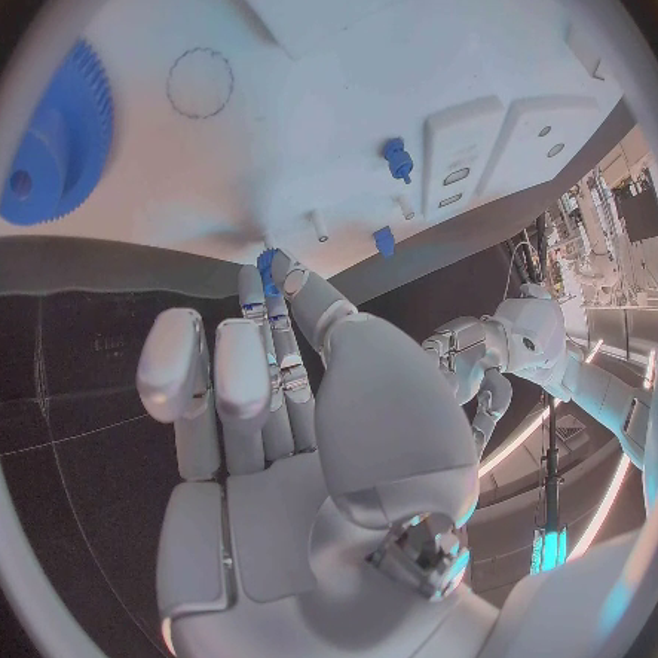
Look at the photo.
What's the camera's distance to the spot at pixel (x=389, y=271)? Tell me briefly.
39.6 cm, roughly.
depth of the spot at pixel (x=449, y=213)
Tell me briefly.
About 19.4 cm.
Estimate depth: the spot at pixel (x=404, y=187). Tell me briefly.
14.2 cm from the camera.
